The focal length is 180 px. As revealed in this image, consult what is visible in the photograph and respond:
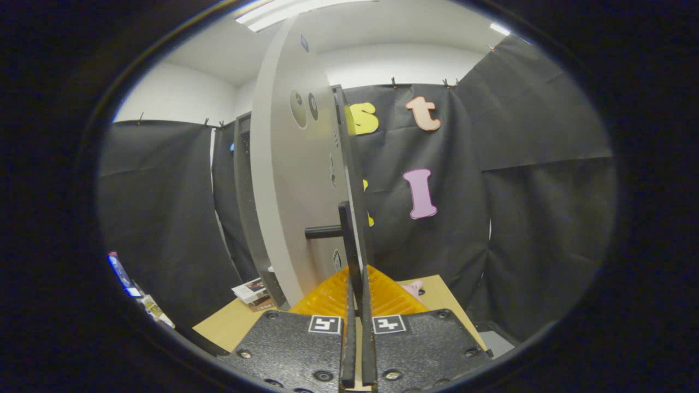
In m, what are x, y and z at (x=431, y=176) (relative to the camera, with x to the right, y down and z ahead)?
(0.429, -0.146, 0.916)

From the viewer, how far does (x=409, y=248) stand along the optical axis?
0.97 m

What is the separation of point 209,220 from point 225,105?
143.8 centimetres

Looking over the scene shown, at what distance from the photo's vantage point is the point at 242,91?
4.333ft

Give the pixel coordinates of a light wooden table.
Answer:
(229, 327)

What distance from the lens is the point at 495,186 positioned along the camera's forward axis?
71.9cm

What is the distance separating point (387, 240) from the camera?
98.6 cm

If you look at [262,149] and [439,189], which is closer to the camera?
[262,149]

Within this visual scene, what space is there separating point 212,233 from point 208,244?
0.302 ft

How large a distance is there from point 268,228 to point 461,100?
1.21 metres

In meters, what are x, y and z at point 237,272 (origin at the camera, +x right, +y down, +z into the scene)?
(-0.875, 0.630, 0.983)

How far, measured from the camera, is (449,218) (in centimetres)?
90.7

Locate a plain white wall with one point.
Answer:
[180,95]

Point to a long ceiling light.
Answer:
[284, 12]

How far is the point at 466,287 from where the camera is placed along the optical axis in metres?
0.88

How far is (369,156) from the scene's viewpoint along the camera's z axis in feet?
3.21

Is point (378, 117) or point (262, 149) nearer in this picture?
point (262, 149)

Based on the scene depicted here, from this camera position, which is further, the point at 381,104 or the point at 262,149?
the point at 381,104

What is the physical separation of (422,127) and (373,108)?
1.091 ft

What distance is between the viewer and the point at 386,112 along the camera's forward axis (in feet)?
3.11
